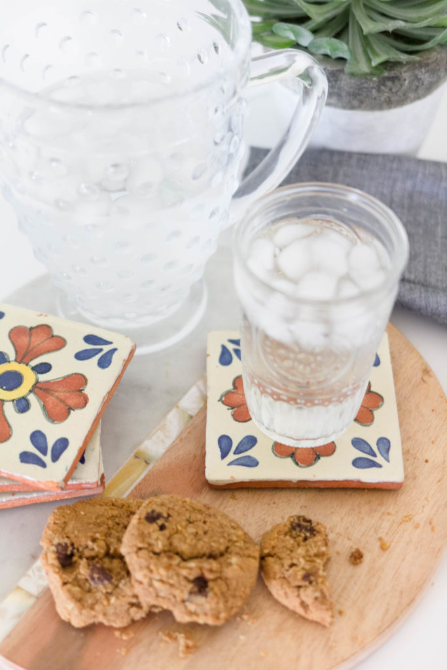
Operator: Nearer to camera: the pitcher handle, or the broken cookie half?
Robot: the broken cookie half
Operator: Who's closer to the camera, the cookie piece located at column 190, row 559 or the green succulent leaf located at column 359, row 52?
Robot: the cookie piece
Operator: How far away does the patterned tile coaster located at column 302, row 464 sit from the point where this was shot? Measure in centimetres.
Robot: 54.1 cm
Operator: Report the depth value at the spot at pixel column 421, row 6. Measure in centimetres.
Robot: 63.4 cm
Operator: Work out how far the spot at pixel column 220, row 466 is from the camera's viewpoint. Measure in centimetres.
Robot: 53.7 cm
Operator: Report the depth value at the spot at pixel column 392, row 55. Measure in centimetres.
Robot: 62.6 cm
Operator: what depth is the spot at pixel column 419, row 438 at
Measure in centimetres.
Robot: 56.4 cm
